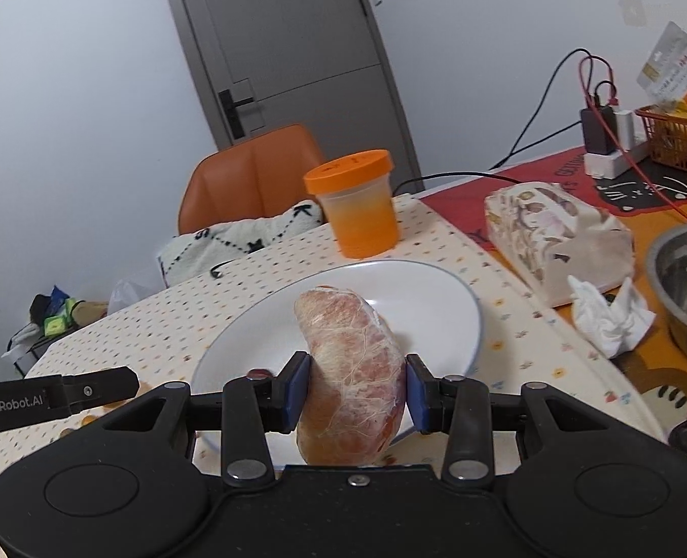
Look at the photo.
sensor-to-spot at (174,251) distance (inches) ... 36
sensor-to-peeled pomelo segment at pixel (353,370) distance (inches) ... 5
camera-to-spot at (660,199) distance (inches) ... 13
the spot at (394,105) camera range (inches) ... 65
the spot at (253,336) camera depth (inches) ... 12
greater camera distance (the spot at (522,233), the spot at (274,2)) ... spot at (274,2)
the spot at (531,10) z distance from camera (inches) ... 25
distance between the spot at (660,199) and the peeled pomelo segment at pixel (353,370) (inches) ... 17
